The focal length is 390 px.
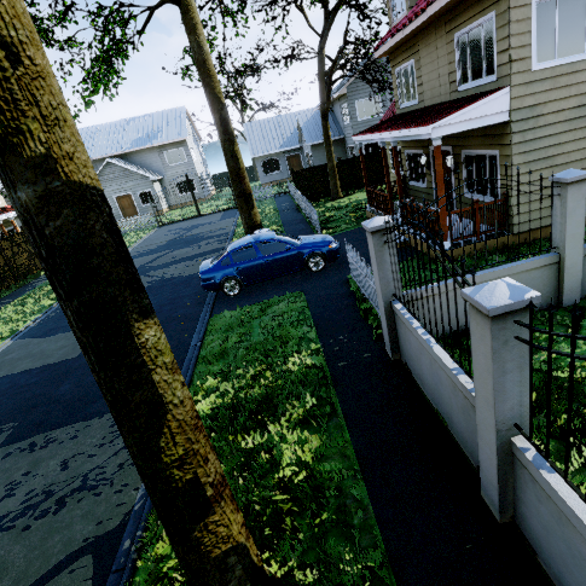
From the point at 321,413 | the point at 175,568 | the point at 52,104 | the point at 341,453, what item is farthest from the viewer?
the point at 321,413

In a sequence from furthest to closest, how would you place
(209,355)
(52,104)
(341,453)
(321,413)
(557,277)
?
1. (209,355)
2. (557,277)
3. (321,413)
4. (341,453)
5. (52,104)

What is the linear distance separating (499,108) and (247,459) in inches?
365

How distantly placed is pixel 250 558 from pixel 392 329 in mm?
4177

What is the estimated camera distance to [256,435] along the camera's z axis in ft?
18.9

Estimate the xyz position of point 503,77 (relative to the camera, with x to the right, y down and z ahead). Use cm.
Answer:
(495, -502, 884)

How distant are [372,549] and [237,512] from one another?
56.6 inches

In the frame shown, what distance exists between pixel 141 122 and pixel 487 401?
4678cm

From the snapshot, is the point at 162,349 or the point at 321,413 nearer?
the point at 162,349

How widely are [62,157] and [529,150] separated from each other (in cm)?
1025

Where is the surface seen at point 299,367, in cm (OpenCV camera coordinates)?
(14, 139, 707)

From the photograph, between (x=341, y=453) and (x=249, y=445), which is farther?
(x=249, y=445)

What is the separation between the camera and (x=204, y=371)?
26.8 ft

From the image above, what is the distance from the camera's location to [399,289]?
233 inches

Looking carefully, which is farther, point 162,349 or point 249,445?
point 249,445

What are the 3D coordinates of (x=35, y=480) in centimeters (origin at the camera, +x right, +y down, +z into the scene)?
(-406, 301, 645)

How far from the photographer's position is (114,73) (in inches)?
759

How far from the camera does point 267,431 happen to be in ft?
19.4

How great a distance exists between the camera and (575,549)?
261 cm

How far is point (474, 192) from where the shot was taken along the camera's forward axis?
37.5 feet

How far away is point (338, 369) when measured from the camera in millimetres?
6922

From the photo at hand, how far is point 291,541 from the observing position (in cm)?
392

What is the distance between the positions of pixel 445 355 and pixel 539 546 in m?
2.05
